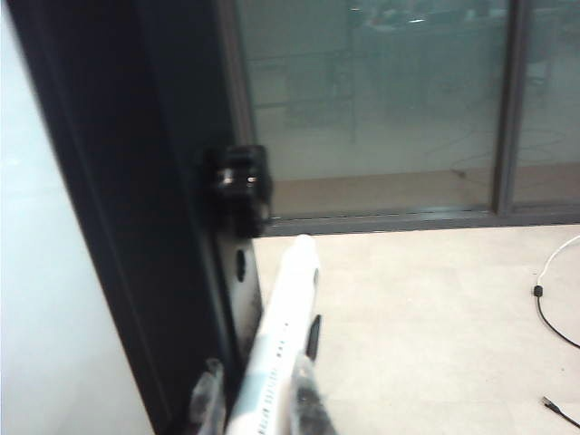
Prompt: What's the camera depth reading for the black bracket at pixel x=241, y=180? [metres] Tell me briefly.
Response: About 0.094 meters from the camera.

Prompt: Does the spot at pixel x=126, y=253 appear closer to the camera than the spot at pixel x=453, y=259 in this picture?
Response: yes

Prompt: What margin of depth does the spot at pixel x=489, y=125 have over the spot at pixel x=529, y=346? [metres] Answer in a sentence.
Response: Depth difference is 0.445 meters.

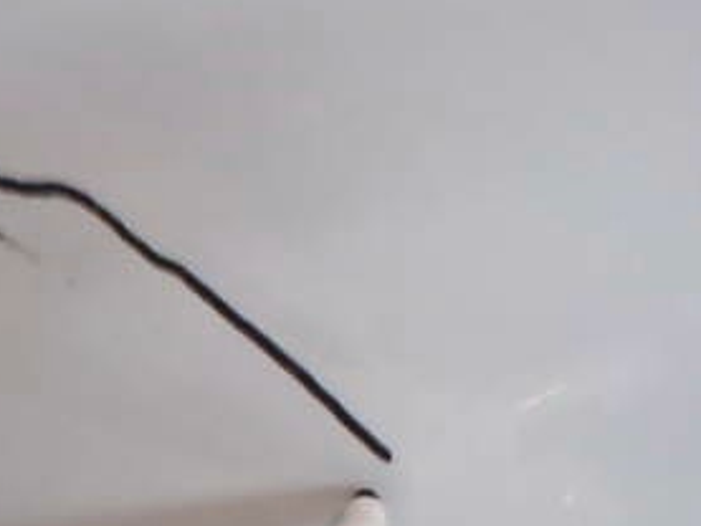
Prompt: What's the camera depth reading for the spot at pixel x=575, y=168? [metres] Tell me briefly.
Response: About 0.160 meters from the camera.

